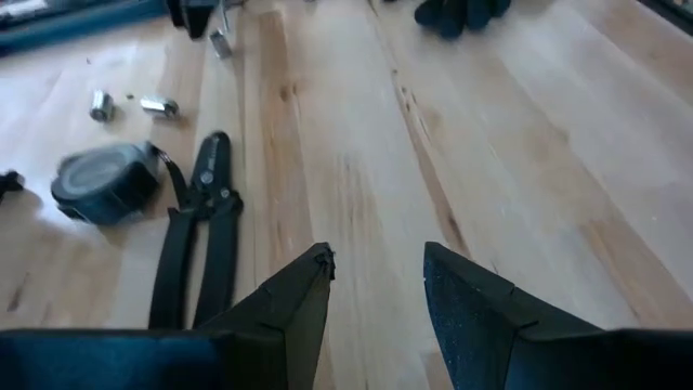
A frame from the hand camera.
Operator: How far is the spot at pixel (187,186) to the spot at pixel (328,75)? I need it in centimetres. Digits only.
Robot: 15.4
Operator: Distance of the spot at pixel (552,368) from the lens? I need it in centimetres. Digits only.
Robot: 5.0
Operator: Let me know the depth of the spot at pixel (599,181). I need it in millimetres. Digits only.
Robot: 211
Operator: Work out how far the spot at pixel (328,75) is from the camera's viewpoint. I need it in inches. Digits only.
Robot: 12.4
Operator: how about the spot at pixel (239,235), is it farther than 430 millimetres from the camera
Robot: No
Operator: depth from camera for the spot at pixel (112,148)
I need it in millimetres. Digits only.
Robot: 252
